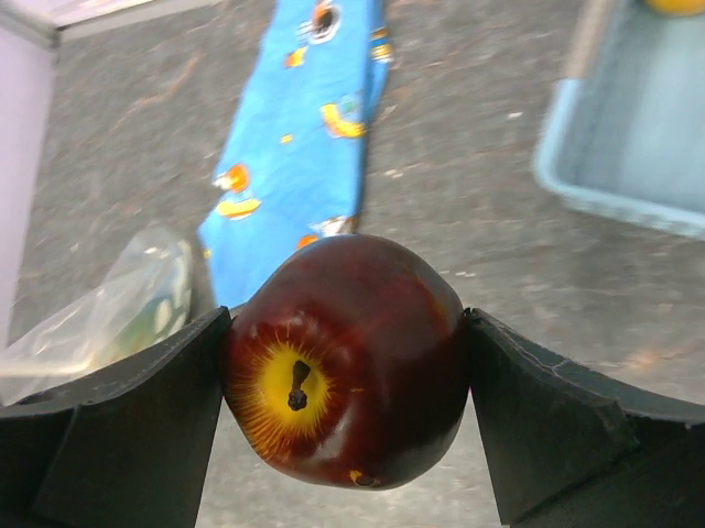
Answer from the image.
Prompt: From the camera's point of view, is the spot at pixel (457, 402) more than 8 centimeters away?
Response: Yes.

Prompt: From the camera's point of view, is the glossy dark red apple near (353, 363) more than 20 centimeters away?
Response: No.

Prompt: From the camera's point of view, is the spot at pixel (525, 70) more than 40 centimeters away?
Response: No.

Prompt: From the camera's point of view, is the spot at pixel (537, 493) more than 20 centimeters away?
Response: No.

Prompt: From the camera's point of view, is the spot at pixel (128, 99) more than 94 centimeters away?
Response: No.

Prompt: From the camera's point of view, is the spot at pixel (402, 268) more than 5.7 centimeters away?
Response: Yes.

